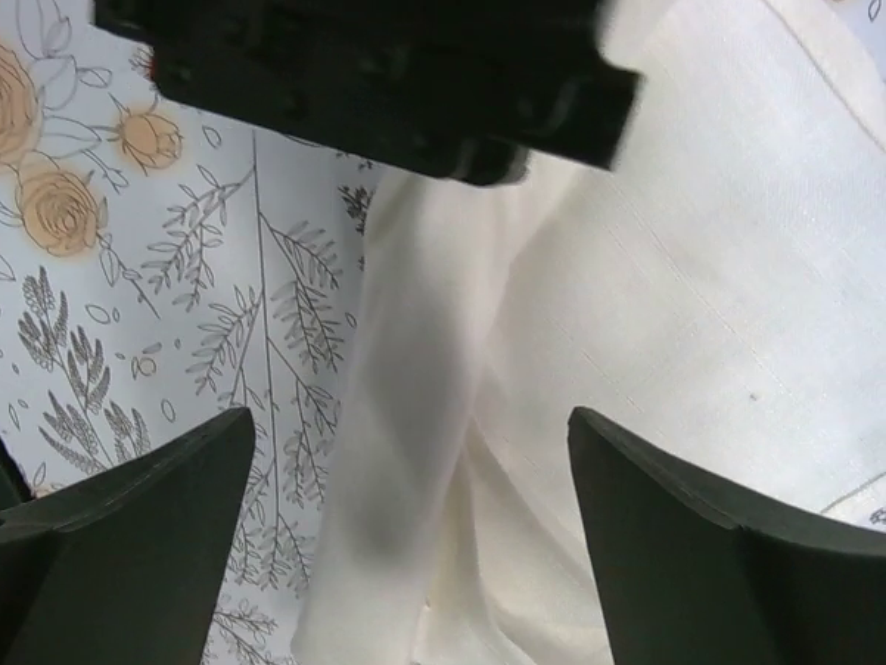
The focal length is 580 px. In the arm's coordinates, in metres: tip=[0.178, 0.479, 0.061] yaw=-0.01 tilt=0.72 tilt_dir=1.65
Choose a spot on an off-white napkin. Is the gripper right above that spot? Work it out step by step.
Off-white napkin: pixel (690, 291)
Where the gripper would land: (414, 407)
Gap right in the image: about 0.084 m
Gap up in the image: about 0.033 m
Image right, in the arm's axes = (cos(yaw), sin(yaw)) = (cos(-0.01), sin(-0.01)) = (1.000, -0.010)
Image up, in the arm's axes = (-sin(yaw), cos(yaw)) = (0.010, 1.000)
Move = gap right * image right + gap up * image up = 0.084 * (1.000, -0.010) + 0.033 * (0.010, 1.000) = (0.084, 0.032) m
Target = tip + move = (0.178, 0.479) + (0.084, 0.032) = (0.262, 0.511) m
Length of the move = sqrt(0.084^2 + 0.032^2) = 0.090 m
Lined up (within 0.02 m)? 0.090 >= 0.02, so no
